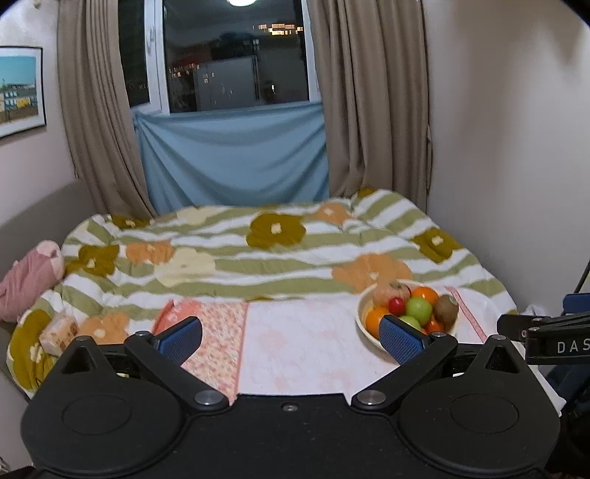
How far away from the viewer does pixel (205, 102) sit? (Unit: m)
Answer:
1.389 m
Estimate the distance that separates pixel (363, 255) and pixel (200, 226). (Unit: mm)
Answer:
784 mm
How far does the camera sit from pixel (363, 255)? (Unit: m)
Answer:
1.004 m
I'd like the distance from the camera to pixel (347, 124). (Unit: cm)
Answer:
127.5 cm
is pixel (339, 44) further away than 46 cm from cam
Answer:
Yes
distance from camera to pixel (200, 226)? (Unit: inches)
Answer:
51.2 in
